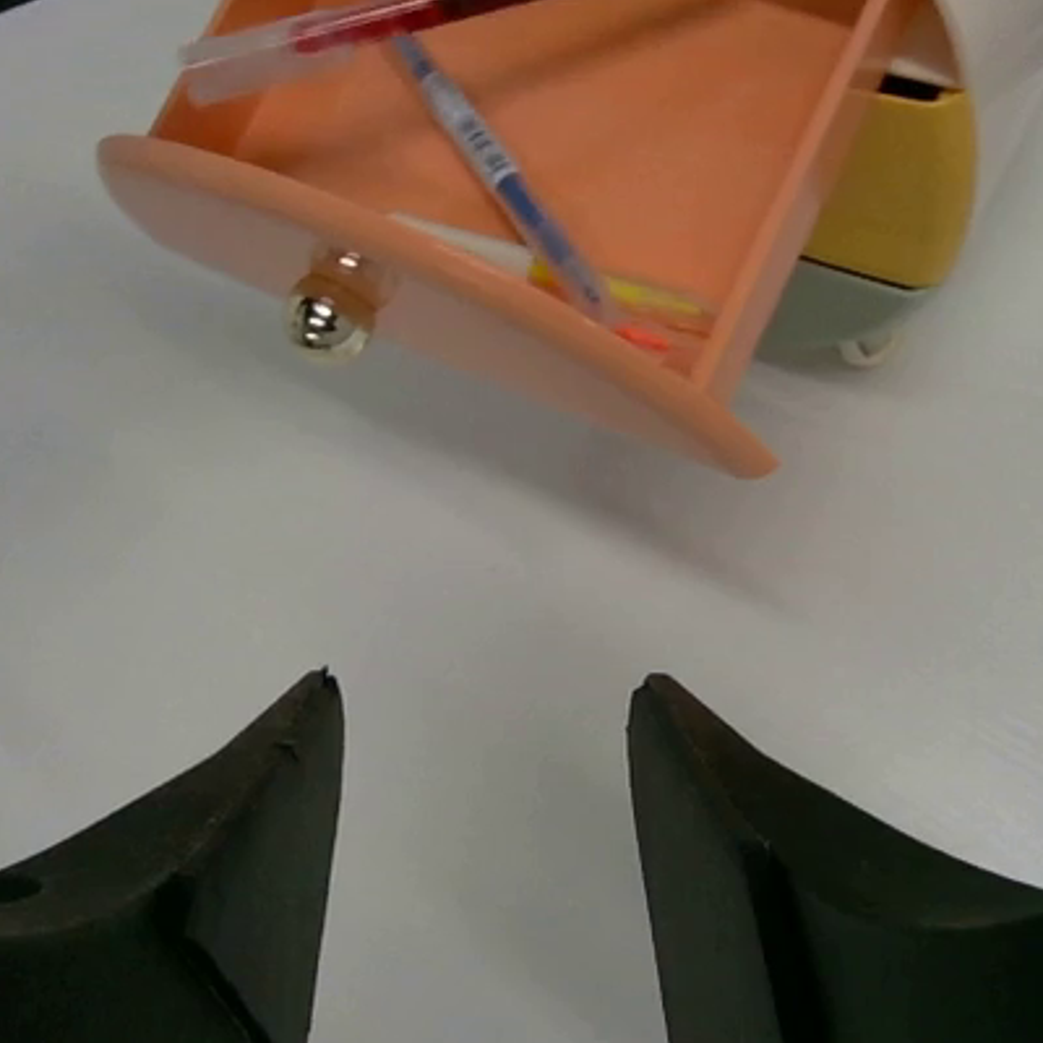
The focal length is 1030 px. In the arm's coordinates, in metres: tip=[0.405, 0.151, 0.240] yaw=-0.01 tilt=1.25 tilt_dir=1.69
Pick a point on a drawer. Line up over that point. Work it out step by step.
Drawer: pixel (679, 108)
Spot straight below the gripper: (732, 850)
Error right in the picture ~ 0.027 m (measured in the arm's xy plane; from this camera angle, the point appears left of the landing spot)
Error up in the picture ~ 0.167 m
Picture right, in the arm's axes = (cos(yaw), sin(yaw)) = (cos(-0.01), sin(-0.01)) = (1.000, -0.010)
Picture up, in the arm's axes = (-sin(yaw), cos(yaw)) = (0.010, 1.000)
Move = error right * picture right + error up * picture up = 0.027 * (1.000, -0.010) + 0.167 * (0.010, 1.000) = (0.029, 0.167) m
Goal = tip + move = (0.405, 0.151) + (0.029, 0.167) = (0.434, 0.318) m
Distance to move = sqrt(0.029**2 + 0.167**2) = 0.169 m
Lined up before moving (within 0.02 m)? 0.169 >= 0.02, so no
